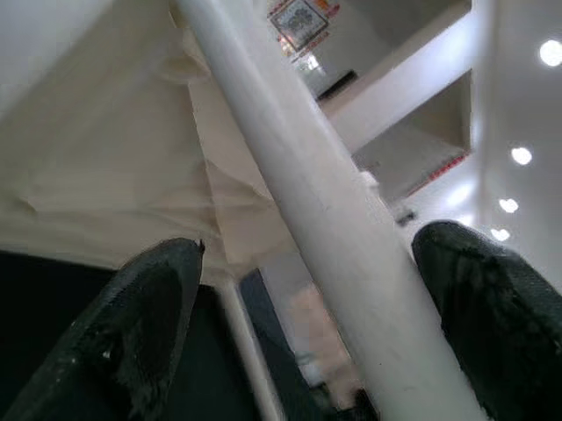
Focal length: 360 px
**How far does the camera sit from the spot at (456, 288) (centimetres)? Roughly is fine.**
Approx. 8 cm

**i need the depth for the spot at (418, 384)
Measure in centimetres. Roughly is fine.**
Approx. 8 cm

**Please report the distance between the lens and the spot at (379, 345). Measure in centimetres. Roughly is fine.**
Approx. 8 cm

